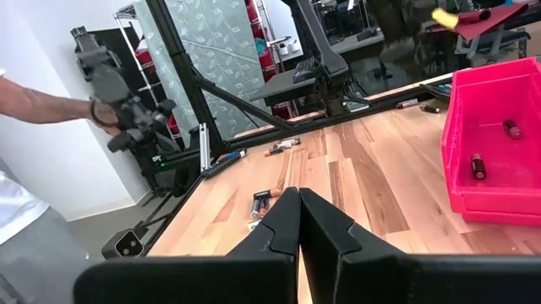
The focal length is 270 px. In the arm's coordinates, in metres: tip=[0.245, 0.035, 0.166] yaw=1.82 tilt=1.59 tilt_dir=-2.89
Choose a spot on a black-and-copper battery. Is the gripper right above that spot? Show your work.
Black-and-copper battery: at (478, 165)
Going straight down, the gripper lands: below the picture
Error right in the picture ≈ 0.221 m
Error up in the picture ≈ 0.245 m
Picture right, in the arm's axes = (cos(yaw), sin(yaw)) = (cos(1.82), sin(1.82)) = (-0.247, 0.969)
Picture up, in the arm's axes = (-sin(yaw), cos(yaw)) = (-0.969, -0.247)
Move = error right · picture right + error up · picture up = 0.221 · (-0.247, 0.969) + 0.245 · (-0.969, -0.247) = (-0.292, 0.154) m
Target = tip + move = (0.245, 0.035) + (-0.292, 0.154) = (-0.047, 0.189) m
Length of the move = √((-0.292)² + 0.154²) = 0.330 m
Lined up (within 0.02 m)? 0.330 ≥ 0.02, so no
